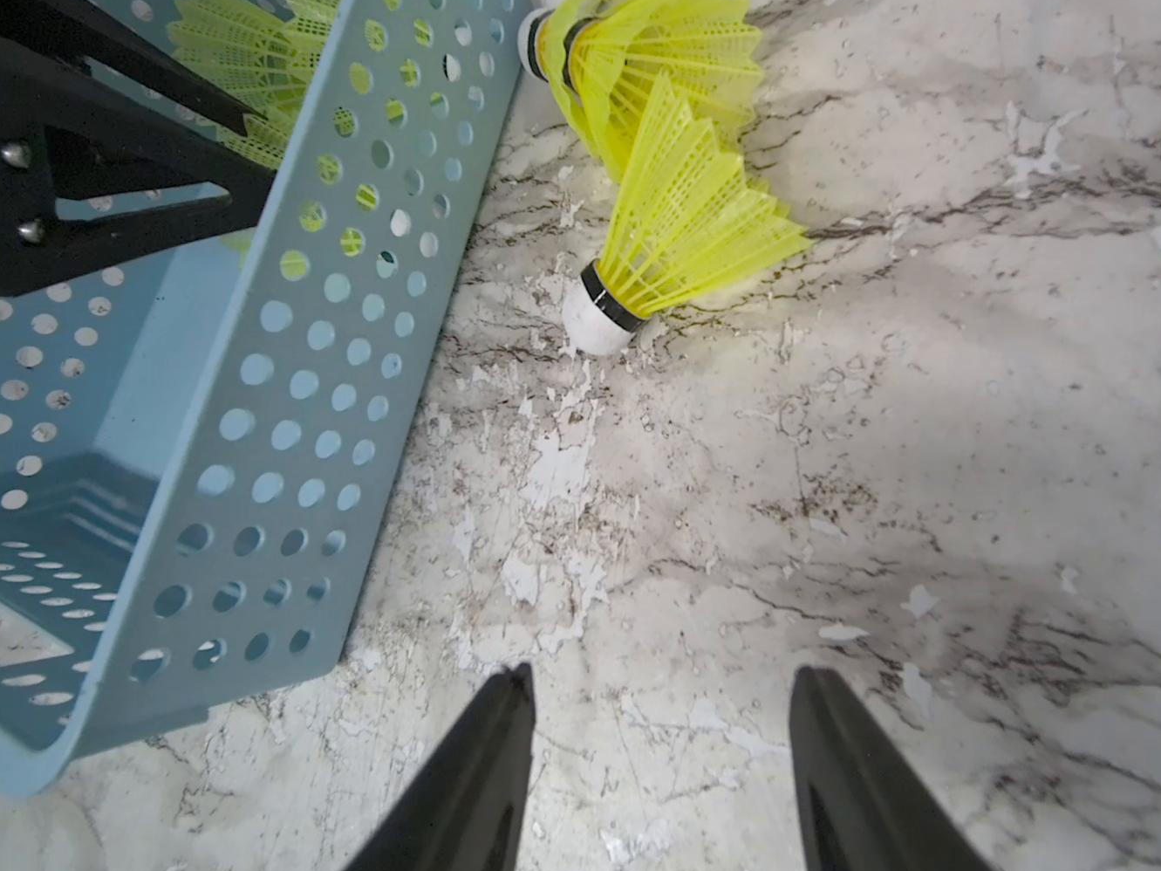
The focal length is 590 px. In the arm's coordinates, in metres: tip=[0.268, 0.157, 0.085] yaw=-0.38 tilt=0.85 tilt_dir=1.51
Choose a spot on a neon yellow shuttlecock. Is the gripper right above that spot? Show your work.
Neon yellow shuttlecock: pixel (696, 232)
Going straight down, the gripper lands at: (742, 662)
Offset right in the image ≈ 0.001 m
Offset up in the image ≈ 0.104 m
Image right, in the arm's axes = (cos(yaw), sin(yaw)) = (cos(-0.38), sin(-0.38)) = (0.929, -0.371)
Image up, in the arm's axes = (-sin(yaw), cos(yaw)) = (0.371, 0.929)
Move = offset right · image right + offset up · image up = 0.001 · (0.929, -0.371) + 0.104 · (0.371, 0.929) = (0.040, 0.096) m
Target = tip + move = (0.268, 0.157) + (0.040, 0.096) = (0.308, 0.253) m
Distance to move = √(0.040² + 0.096²) = 0.104 m
Lined up (within 0.02 m)? 0.104 ≥ 0.02, so no
